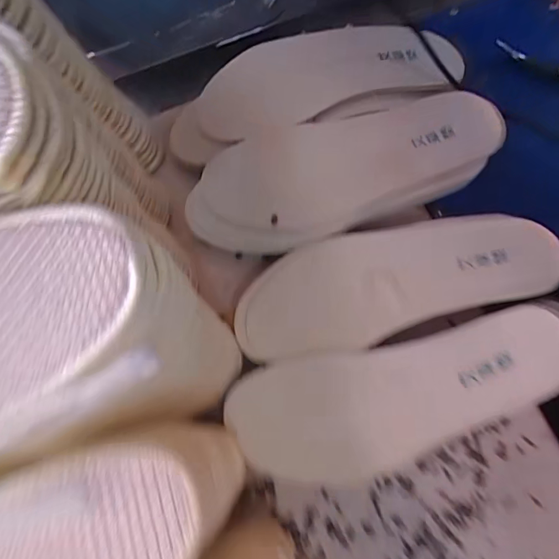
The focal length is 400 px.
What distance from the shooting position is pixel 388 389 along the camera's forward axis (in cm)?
28.4

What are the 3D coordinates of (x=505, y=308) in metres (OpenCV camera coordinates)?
(0.170, 0.022, 0.284)

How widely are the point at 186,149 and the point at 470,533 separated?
0.386 m

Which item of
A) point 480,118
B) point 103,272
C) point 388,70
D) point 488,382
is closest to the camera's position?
point 103,272

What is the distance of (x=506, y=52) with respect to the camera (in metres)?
0.391

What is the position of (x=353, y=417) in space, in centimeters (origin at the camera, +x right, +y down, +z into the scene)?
(5.5, 10.0, 28.7)

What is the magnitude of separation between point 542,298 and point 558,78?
0.865ft

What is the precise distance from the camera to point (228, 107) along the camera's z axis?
346 mm

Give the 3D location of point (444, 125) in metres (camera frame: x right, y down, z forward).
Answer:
(0.143, -0.133, 0.331)

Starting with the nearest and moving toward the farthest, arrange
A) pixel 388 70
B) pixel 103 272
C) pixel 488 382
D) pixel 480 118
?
pixel 103 272 → pixel 488 382 → pixel 480 118 → pixel 388 70

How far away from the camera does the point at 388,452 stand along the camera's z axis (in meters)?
0.280

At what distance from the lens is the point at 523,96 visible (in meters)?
0.383

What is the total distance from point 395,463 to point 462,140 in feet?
0.862

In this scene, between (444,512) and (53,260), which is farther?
(444,512)

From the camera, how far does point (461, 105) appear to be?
1.090ft

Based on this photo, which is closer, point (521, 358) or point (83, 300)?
point (83, 300)

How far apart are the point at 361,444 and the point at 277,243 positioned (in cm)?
16.4

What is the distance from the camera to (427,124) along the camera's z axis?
33.1 cm

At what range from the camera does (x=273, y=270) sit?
328 millimetres

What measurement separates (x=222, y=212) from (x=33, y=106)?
180mm

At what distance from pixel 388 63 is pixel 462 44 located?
0.288ft

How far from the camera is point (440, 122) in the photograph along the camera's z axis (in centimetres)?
33.1

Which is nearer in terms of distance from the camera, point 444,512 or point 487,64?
point 444,512
